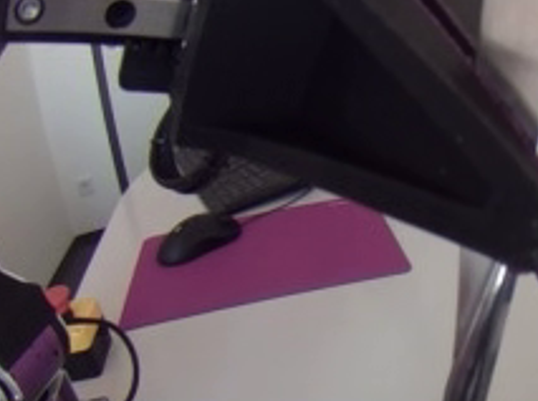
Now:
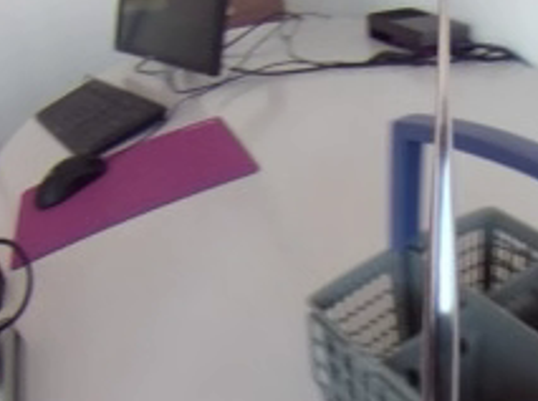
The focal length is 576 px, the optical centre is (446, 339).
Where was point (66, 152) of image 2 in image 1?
[199, 206]
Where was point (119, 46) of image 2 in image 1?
hidden
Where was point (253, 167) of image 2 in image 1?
[402, 266]
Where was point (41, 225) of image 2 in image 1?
[161, 285]
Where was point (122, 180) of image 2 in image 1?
[255, 251]
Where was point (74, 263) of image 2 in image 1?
[192, 339]
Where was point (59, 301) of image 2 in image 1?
[170, 381]
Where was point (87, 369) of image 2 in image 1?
out of view
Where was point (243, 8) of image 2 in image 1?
hidden
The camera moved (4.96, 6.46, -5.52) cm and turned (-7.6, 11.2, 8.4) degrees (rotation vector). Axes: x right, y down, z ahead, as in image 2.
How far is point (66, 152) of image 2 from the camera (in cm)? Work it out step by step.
Match in image 1: (199, 206)
Lens distortion: too large to triangulate
Depth by eye ≈ 79.2 cm
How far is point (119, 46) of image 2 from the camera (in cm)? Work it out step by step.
Match in image 1: hidden, so can't triangulate
Depth by eye ≈ 110.5 cm
